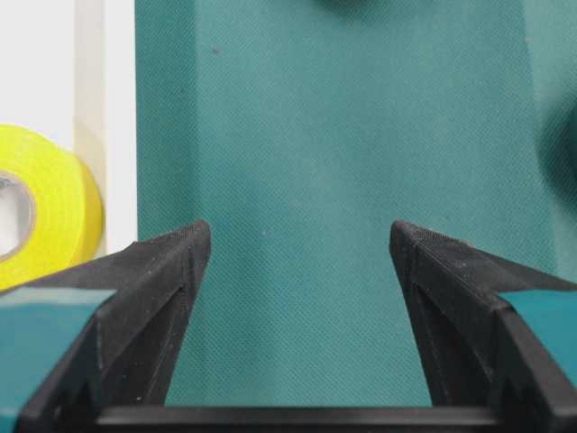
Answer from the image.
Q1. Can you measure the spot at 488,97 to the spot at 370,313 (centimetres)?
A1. 9.9 cm

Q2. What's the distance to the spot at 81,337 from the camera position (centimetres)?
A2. 9.4 cm

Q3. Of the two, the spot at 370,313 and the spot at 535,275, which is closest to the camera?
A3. The spot at 535,275

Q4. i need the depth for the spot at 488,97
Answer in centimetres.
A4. 23.2 cm

